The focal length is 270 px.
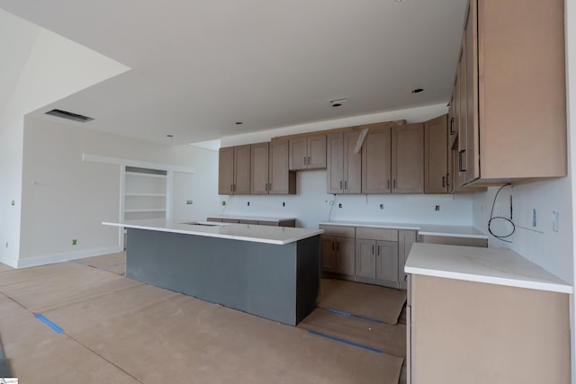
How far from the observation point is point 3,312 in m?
2.89

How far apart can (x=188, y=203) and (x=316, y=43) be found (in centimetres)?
612

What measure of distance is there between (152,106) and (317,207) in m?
3.15

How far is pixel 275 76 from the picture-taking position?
312 centimetres

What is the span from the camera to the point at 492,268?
56.3 inches

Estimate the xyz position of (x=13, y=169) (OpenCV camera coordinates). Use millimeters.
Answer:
(-4932, -404, 4875)

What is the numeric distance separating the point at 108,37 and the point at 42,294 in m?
3.22

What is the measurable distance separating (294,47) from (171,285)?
10.6 feet

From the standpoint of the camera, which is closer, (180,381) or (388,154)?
(180,381)

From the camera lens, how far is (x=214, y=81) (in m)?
3.25

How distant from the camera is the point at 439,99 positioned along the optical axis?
3799 mm

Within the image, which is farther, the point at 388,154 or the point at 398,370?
the point at 388,154

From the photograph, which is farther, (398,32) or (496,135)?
(398,32)

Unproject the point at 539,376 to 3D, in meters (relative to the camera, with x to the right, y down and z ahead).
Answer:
(1.13, 0.83, 1.22)

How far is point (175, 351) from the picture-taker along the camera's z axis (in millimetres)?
2211

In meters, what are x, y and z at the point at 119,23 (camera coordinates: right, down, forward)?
(-1.37, -1.37, 2.21)

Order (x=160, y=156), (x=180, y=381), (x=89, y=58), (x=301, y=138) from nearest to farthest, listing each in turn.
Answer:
(x=180, y=381) → (x=89, y=58) → (x=301, y=138) → (x=160, y=156)

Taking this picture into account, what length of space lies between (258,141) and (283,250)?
3453 mm

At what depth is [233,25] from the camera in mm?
2221

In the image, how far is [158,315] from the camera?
2.87 meters

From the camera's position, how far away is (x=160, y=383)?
1826mm

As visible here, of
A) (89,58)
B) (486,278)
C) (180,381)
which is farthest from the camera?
(89,58)

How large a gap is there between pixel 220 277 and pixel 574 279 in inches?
115
